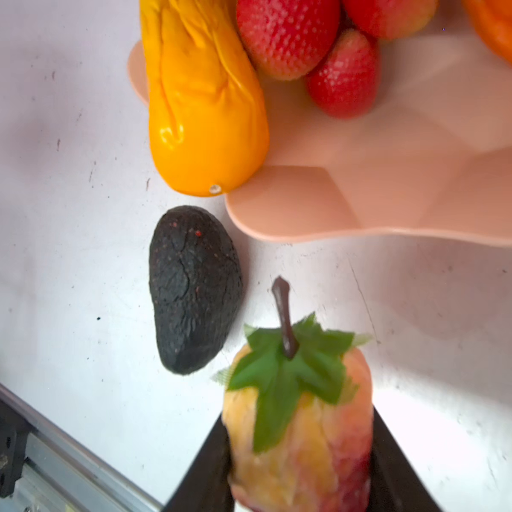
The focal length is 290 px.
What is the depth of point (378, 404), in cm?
15.7
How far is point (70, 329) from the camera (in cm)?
25.5
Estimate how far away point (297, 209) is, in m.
0.119
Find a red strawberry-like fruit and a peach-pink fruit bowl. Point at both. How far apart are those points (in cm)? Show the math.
Red strawberry-like fruit: pixel (286, 29), depth ≈ 10.0 cm
Peach-pink fruit bowl: pixel (491, 153), depth ≈ 11.3 cm
Difference across the image ≈ 8.9 cm
Depth difference = 11.3 − 10.0 = 1.3 cm
Distance = √(difference across the image² + depth difference²) = √(8.9² + 1.3²) = 9.0 cm
